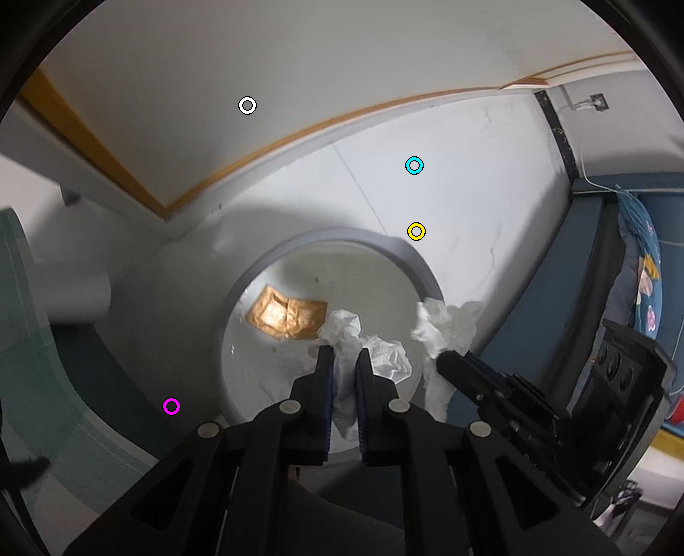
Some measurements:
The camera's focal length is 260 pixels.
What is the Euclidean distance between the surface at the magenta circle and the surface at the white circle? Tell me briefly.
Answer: roughly 33.6 cm
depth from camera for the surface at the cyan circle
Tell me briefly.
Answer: Roughly 34.9 cm.
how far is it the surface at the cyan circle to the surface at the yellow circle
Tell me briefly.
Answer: Looks like 9.9 cm.
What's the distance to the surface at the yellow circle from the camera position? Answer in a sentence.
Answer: The surface at the yellow circle sits about 37.3 cm away.
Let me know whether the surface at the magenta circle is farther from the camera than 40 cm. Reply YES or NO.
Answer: NO
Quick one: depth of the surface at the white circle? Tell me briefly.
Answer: Roughly 12.8 cm from the viewpoint.
